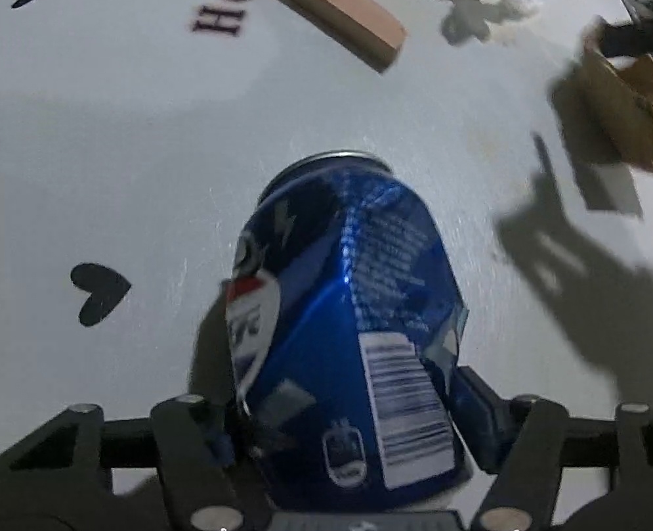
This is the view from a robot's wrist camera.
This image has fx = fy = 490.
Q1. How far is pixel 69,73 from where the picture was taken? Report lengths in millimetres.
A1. 213 millimetres

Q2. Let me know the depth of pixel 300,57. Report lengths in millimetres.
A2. 244 millimetres

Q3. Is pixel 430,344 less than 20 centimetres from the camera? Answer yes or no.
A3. Yes

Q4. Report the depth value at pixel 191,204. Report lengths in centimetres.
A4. 19.6 centimetres

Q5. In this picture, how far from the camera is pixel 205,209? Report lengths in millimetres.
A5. 197 millimetres

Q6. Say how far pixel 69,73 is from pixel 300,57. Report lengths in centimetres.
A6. 12.3 centimetres

